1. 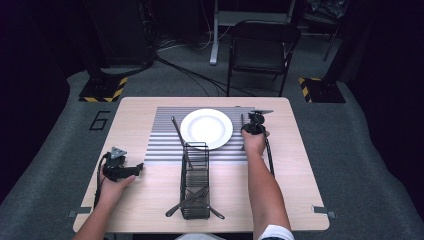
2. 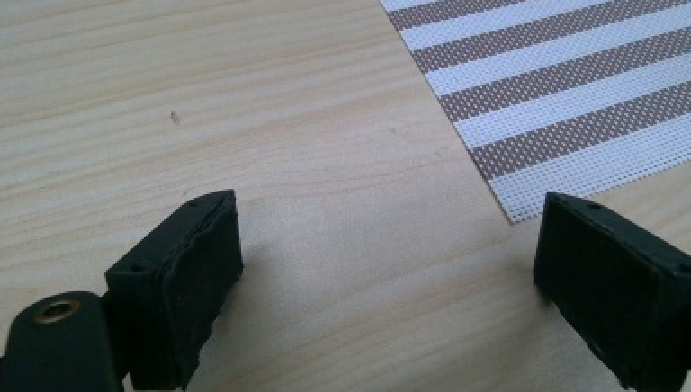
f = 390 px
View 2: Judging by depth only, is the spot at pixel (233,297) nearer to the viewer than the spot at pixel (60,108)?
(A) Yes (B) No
(A)
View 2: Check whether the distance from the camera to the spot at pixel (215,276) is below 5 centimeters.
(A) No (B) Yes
(A)
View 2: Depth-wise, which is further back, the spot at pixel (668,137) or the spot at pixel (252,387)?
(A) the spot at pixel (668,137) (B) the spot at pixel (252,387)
(A)
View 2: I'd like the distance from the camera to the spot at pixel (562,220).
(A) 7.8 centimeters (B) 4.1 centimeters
(A)
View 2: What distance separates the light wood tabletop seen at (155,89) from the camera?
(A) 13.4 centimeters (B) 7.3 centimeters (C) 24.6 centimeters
(A)
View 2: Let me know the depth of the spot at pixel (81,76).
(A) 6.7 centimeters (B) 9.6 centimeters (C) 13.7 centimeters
(C)
